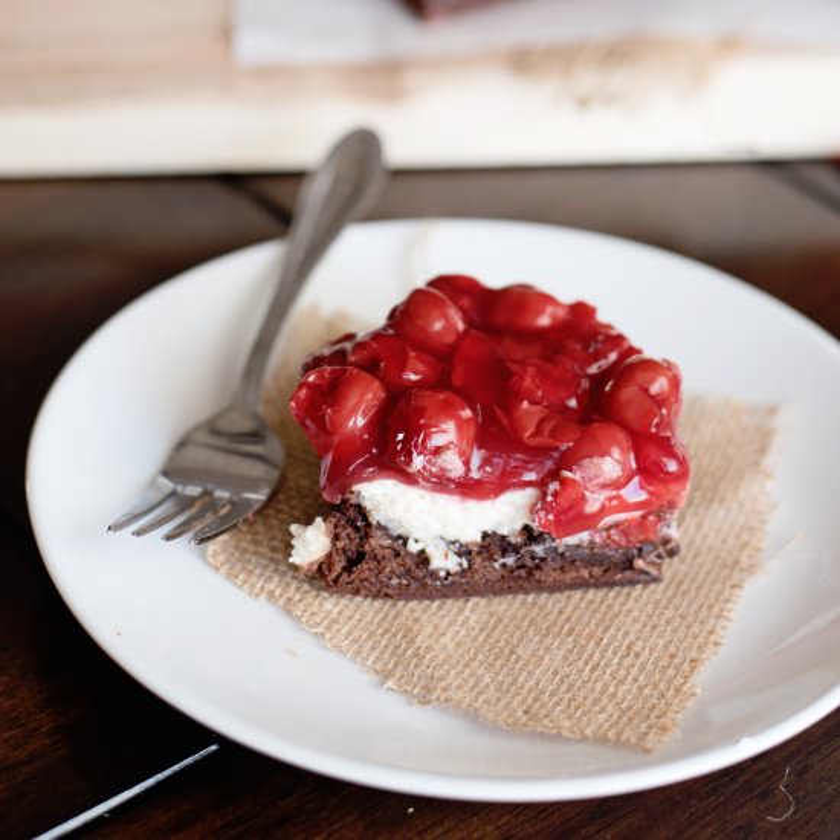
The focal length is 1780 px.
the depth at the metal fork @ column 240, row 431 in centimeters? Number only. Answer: 37.3
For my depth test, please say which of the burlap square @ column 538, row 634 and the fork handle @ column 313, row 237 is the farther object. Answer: fork handle
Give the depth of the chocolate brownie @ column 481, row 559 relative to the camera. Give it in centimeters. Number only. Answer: 34.8
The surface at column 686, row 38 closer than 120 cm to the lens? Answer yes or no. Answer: yes
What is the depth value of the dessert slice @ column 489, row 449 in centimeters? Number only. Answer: 33.7
